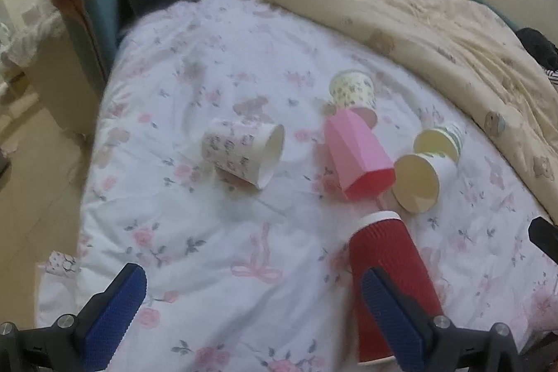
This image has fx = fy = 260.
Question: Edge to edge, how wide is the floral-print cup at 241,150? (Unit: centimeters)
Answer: Approx. 5.9 cm.

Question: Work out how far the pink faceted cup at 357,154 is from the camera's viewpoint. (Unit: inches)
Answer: Approx. 9.7 in.

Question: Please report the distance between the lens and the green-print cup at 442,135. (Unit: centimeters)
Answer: Approx. 25.9 cm.

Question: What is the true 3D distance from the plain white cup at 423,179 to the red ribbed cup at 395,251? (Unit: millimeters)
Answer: Approx. 109 mm.

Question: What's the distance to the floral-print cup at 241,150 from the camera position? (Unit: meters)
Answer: Approx. 0.241 m.

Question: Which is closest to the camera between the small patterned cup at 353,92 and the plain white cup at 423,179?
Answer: The plain white cup.

